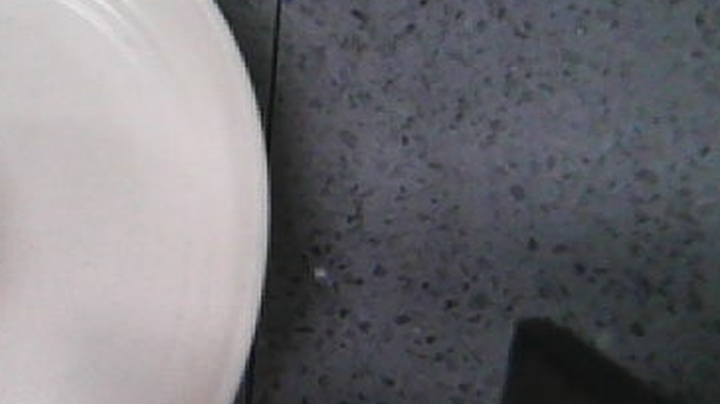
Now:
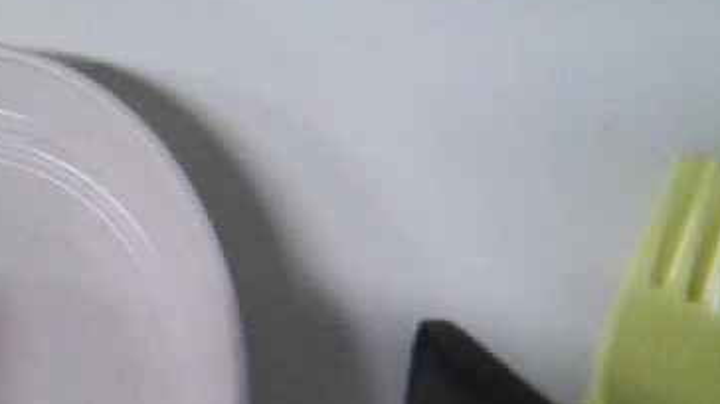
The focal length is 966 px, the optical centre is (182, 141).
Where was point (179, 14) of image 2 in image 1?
out of view
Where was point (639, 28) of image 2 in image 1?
out of view
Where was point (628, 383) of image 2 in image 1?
out of view
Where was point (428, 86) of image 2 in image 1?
out of view
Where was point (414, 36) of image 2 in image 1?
out of view
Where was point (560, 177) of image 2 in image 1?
out of view
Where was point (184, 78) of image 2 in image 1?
out of view
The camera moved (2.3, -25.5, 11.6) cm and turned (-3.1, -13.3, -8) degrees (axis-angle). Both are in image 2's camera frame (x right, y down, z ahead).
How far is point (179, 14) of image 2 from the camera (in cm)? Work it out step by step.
Same point in image 1: out of view, so can't triangulate
Depth: about 23.9 cm
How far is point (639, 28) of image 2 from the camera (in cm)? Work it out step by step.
Same point in image 1: out of view, so can't triangulate
Depth: about 19.0 cm
